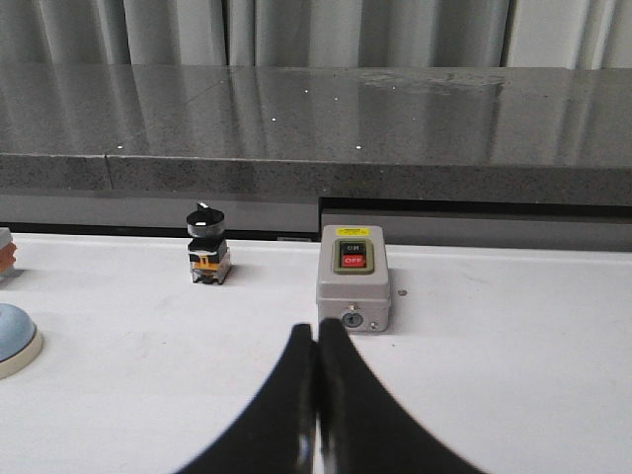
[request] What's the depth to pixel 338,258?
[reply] 405 millimetres
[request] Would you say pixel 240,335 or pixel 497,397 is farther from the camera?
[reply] pixel 240,335
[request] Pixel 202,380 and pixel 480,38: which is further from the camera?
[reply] pixel 480,38
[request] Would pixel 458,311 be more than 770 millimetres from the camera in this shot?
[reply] no
